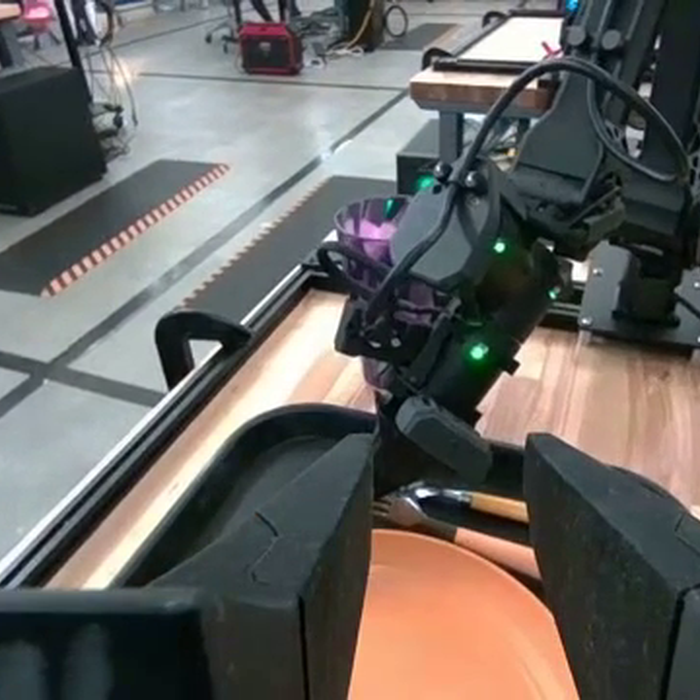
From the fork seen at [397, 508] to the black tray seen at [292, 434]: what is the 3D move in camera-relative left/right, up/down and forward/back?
left 88 millimeters, then up 44 millimeters, then forward 75 millimeters
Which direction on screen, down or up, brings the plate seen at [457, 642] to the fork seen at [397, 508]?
up
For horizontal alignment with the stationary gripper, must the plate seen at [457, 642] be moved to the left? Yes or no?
yes
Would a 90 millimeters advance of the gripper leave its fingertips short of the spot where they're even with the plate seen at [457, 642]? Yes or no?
yes
